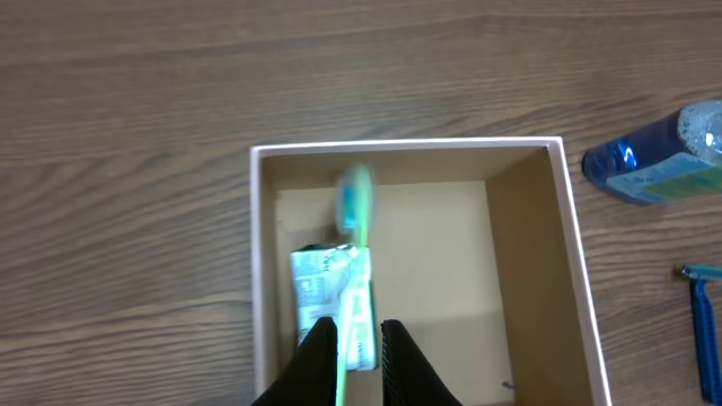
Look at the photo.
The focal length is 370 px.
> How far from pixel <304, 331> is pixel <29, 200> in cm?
It's about 23.2 centimeters.
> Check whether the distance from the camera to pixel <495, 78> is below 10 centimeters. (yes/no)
No
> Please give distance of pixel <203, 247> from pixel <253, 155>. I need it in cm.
Close to 12.3 centimeters.
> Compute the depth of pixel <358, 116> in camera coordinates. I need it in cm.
Estimated at 32.1 centimeters.
